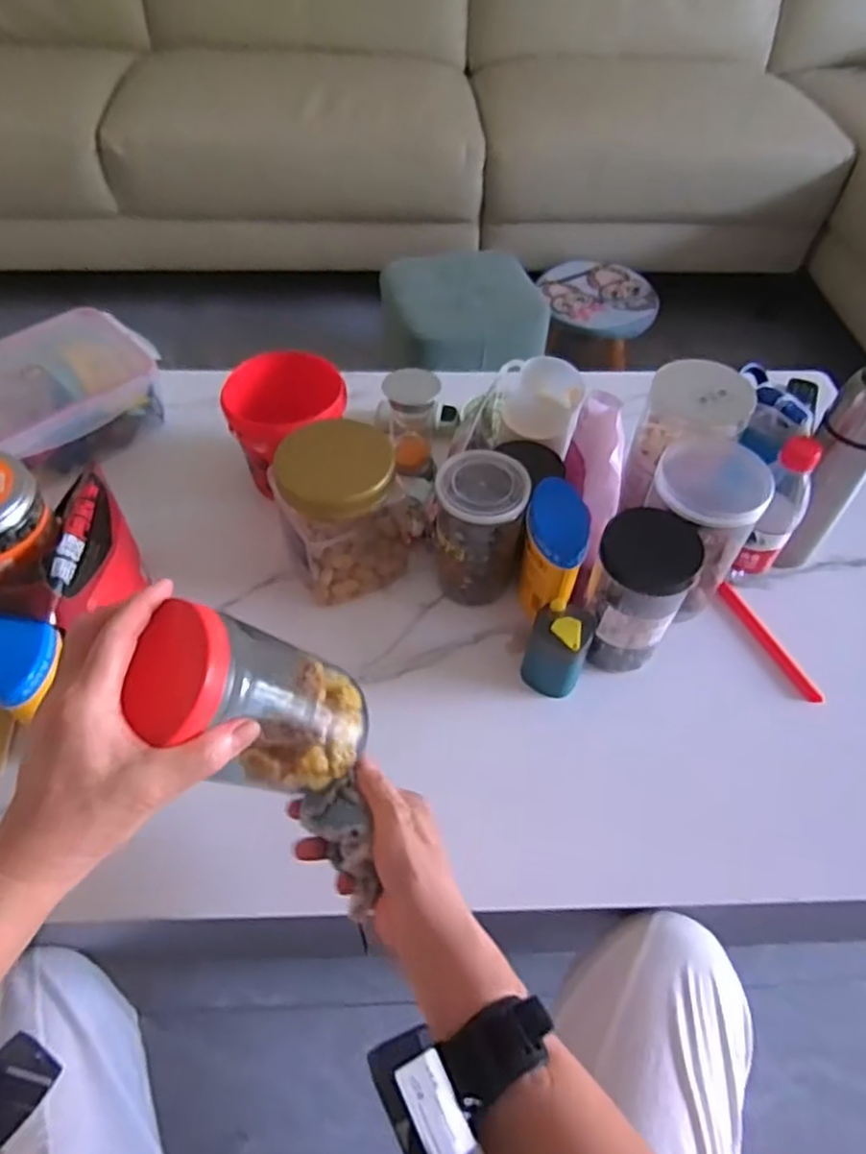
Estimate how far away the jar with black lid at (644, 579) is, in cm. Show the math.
Edges: (672, 513), (595, 667)
Actual size: about 16.1 cm
Size in pixels = sqrt((672 - 595)^2 + (667 - 513)^2) = 172 px
Focal length: about 680 px
Depth = focal length * actual size / size in pixels = 680 * 16.1 / 172 = 63.7 cm
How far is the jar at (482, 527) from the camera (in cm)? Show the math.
Edges: (484, 450), (479, 606)
Actual size: about 15.6 cm
Size in pixels = sqrt((484 - 479)^2 + (606 - 450)^2) = 156 px
Depth = focal length * actual size / size in pixels = 680 * 15.6 / 156 = 68.0 cm
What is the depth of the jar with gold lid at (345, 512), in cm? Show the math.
Edges: (316, 422), (376, 592)
Actual size: about 18.1 cm
Size in pixels = sqrt((376 - 316)^2 + (592 - 422)^2) = 180 px
Depth = focal length * actual size / size in pixels = 680 * 18.1 / 180 = 68.4 cm
